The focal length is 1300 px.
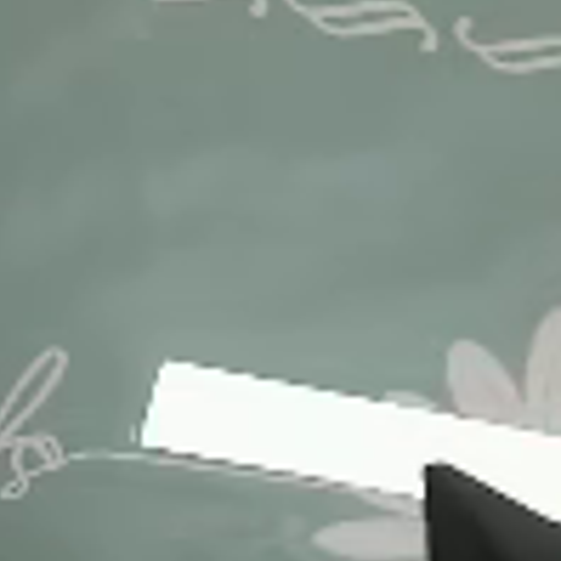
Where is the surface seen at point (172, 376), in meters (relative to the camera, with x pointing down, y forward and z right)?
(0.022, 0.294, -0.024)

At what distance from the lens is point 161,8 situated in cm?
25.0

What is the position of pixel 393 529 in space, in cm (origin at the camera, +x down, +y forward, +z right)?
(6.2, 32.9, 2.8)

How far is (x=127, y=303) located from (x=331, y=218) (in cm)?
4.8

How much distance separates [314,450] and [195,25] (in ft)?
0.362

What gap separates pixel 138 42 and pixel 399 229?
71 mm

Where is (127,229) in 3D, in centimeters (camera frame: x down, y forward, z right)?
(-1.1, 27.3, -3.2)

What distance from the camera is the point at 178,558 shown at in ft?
1.060

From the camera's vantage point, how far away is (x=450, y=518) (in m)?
0.185

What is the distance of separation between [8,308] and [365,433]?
90 mm

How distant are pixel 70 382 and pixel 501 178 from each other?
0.104m

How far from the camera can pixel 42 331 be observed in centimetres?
28.2

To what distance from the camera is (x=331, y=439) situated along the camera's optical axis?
31.0 centimetres

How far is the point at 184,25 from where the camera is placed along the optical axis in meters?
0.253

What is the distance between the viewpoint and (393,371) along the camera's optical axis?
303mm

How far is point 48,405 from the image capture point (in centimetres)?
29.2

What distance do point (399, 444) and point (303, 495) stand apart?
0.027m

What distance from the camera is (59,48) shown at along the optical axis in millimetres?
251
